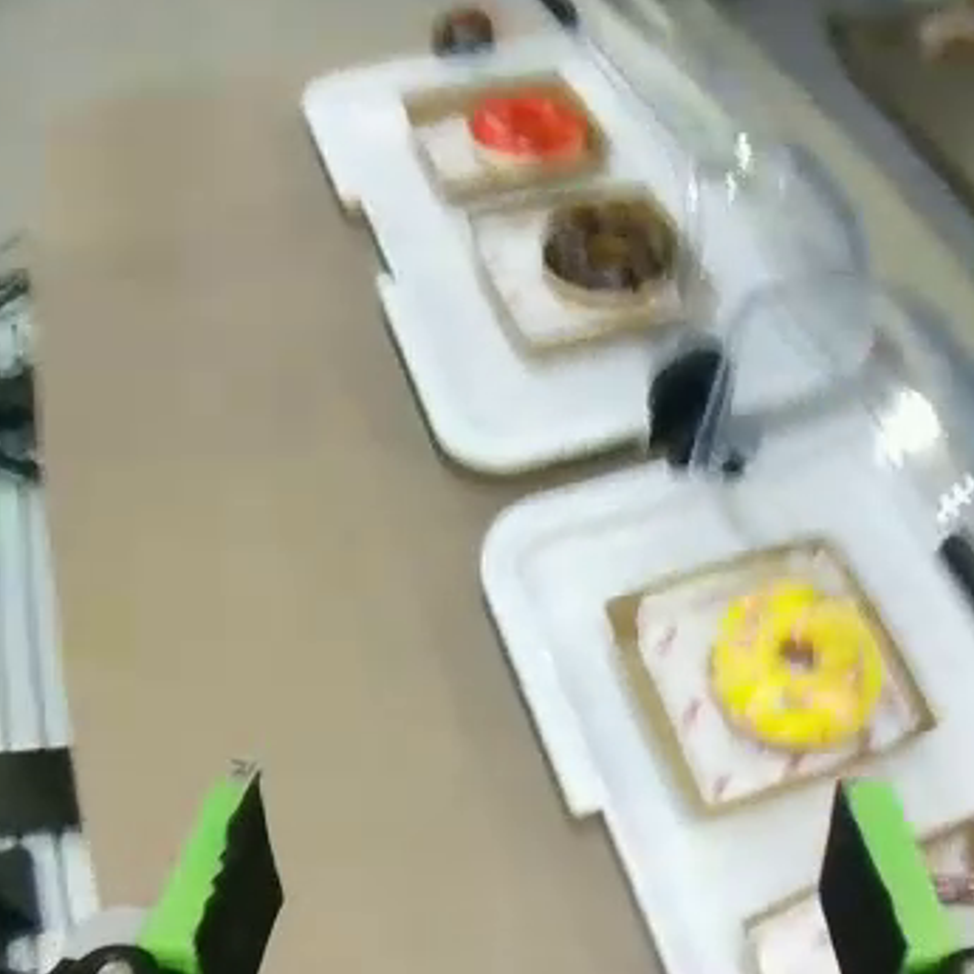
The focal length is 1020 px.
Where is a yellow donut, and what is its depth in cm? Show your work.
Pixel: (794, 653)
Endpoints: (717, 637), (876, 698)
Apparent size = sqrt((876 - 717)**2 + (698 - 637)**2) = 170 px
True size ~ 9.1 cm
Depth = focal length * true size / apparent size = 1020 * 9.1 / 170 = 54.6 cm
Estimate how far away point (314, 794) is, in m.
0.509
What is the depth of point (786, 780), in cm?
49.5
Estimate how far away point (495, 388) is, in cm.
65.5
